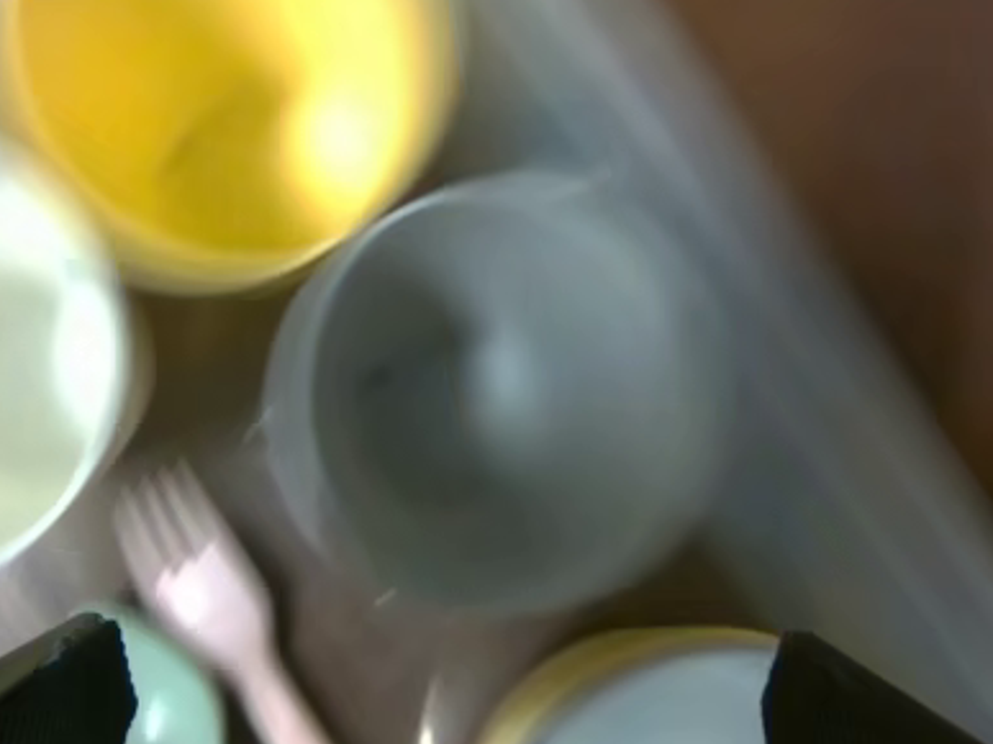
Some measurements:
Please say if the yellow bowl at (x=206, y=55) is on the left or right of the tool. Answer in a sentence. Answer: From the hand's current position, the yellow bowl at (x=206, y=55) is to the left.
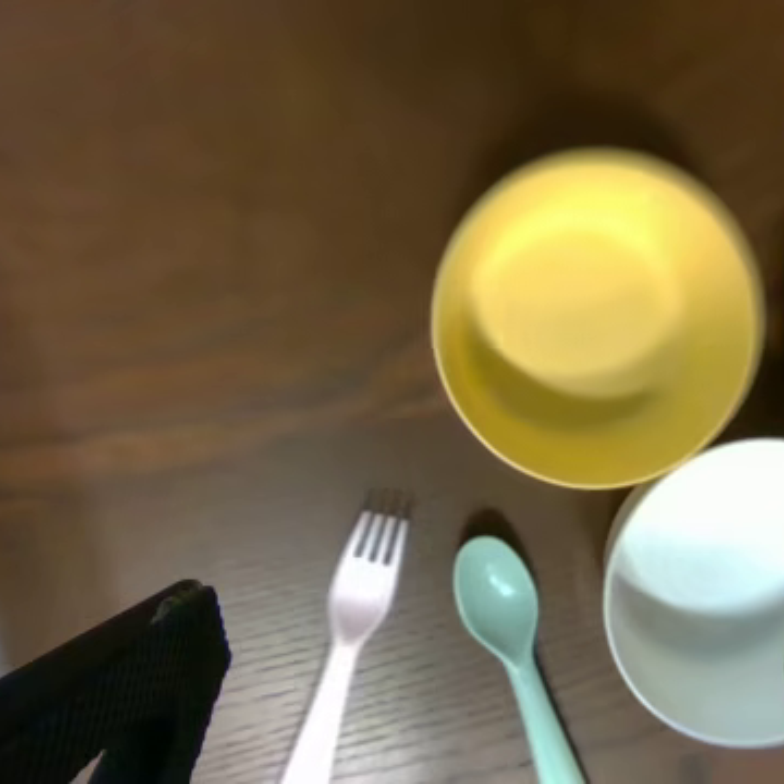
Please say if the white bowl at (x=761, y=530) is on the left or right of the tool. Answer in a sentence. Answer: From the hand's current position, the white bowl at (x=761, y=530) is to the right.
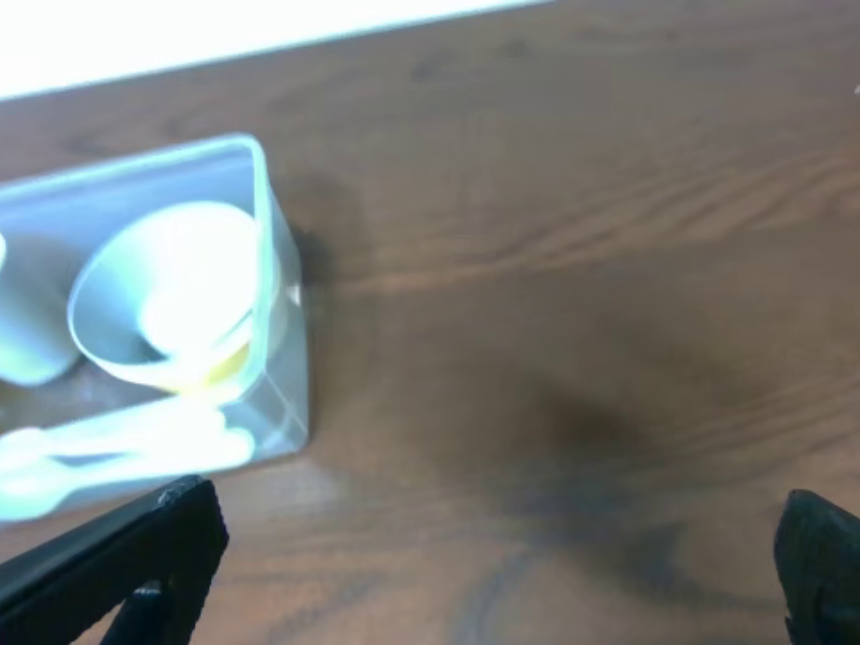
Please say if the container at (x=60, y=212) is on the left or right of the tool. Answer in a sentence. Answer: From the hand's current position, the container at (x=60, y=212) is to the left.
